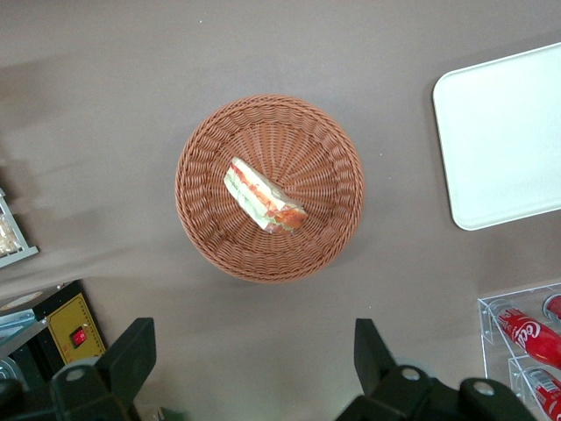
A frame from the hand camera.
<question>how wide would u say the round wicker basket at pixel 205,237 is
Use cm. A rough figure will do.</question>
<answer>Roughly 29 cm.</answer>
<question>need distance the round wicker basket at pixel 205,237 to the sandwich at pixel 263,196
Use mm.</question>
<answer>The distance is about 141 mm.</answer>
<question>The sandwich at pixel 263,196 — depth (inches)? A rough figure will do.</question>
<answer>It's 19 in away.</answer>
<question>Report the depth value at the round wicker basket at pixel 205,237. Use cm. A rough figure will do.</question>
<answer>Around 55 cm.</answer>
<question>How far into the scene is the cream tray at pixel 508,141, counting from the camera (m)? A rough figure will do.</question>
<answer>Somewhere near 0.56 m.</answer>
